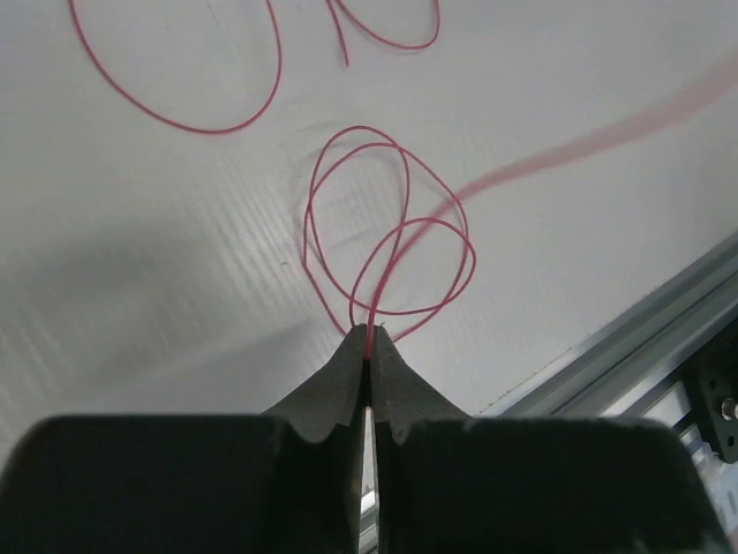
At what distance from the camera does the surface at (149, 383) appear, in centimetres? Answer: around 16.0cm
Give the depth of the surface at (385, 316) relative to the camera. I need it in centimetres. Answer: around 19.2cm
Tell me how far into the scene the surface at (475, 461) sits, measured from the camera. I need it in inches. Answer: around 1.1in
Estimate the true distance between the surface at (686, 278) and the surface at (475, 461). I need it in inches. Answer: around 12.2in
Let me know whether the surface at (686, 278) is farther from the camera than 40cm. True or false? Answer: false
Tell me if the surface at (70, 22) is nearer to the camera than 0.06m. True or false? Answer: false
